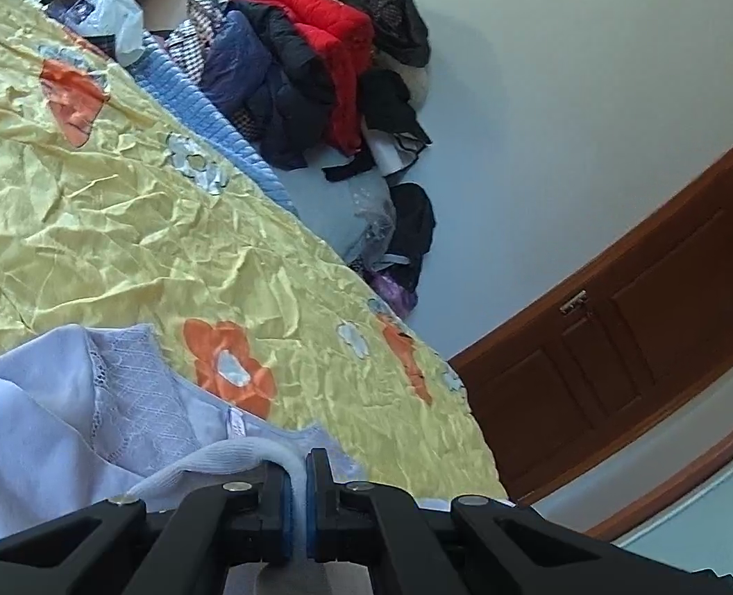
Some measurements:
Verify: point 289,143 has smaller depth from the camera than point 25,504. No
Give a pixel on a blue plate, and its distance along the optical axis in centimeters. Not found
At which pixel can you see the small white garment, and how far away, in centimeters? 39,430, 18 cm
